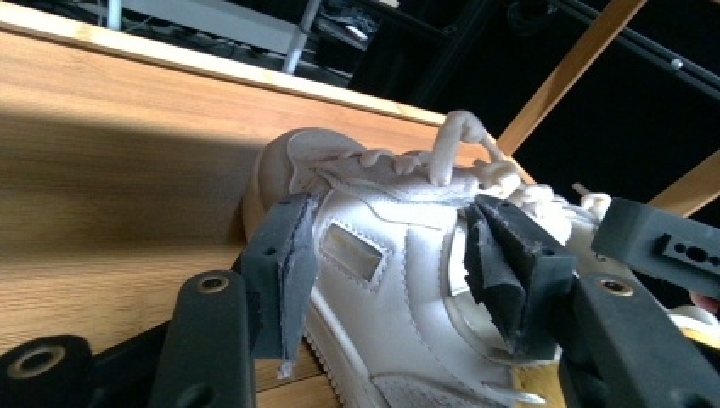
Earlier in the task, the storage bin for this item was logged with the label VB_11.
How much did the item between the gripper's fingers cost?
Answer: I can't tell its price from the photo.
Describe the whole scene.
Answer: A white lace-up shoe rests on a light wooden surface, with two dark gripper fingers reaching in around it. Behind the raised wooden edge, the background is mostly dark, with some metal legs and wooden bars visible.
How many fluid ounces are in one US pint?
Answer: There are 16 US fluid ounces in one US pint.
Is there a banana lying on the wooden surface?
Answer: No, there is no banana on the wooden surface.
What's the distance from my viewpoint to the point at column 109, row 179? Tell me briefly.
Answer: Around 5.5 inches.
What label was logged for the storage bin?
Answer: The storage bin was logged with the label VB_11.
